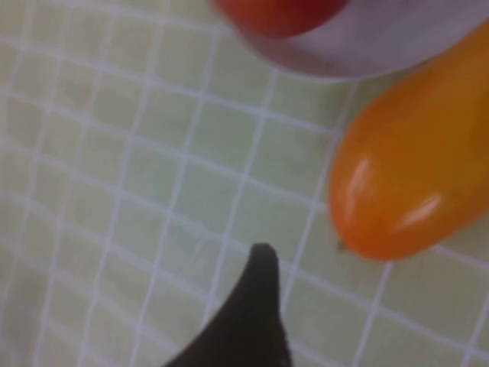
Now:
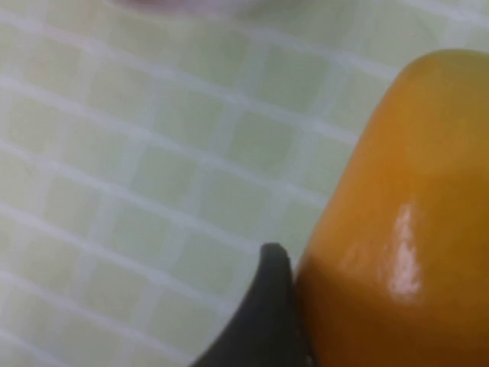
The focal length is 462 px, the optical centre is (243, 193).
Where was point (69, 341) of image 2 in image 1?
out of view
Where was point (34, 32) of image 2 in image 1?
[215, 101]
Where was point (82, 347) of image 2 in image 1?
out of view
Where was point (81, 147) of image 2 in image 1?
[262, 208]
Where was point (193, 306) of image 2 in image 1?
out of view
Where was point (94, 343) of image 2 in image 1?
out of view
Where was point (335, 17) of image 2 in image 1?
out of view
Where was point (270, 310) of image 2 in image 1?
on the gripper
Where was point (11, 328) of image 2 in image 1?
out of view
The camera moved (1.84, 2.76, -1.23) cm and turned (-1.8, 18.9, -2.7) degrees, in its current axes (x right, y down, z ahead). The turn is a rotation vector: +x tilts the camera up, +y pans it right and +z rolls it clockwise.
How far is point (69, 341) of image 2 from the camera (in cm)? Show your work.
In image 1: out of view, so can't triangulate
Depth by eye ~ 30.5 cm
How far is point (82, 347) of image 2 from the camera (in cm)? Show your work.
In image 1: out of view, so can't triangulate
Depth by eye ~ 30.3 cm
